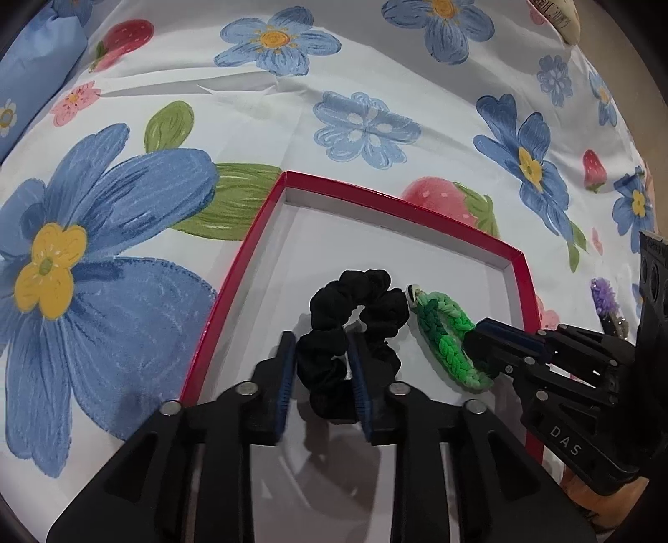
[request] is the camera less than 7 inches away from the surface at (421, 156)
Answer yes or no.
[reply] No.
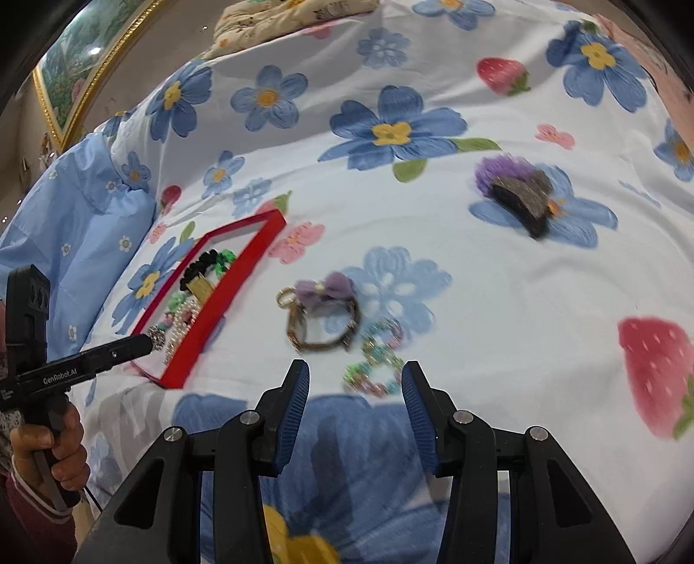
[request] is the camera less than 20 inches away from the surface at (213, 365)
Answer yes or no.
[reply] Yes.
